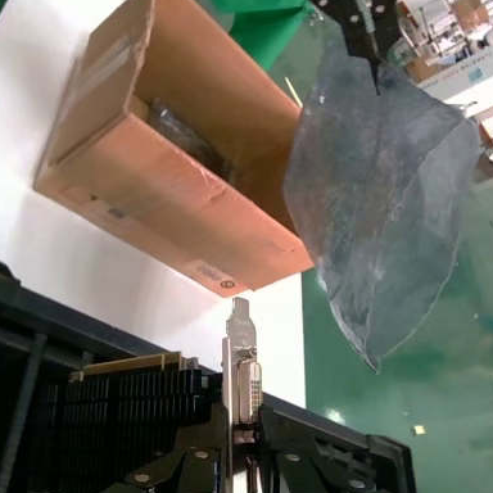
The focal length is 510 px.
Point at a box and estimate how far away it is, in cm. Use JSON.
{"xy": [221, 231], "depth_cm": 57.9}
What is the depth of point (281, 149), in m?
0.784
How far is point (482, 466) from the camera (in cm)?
310.6
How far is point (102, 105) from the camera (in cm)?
49.3
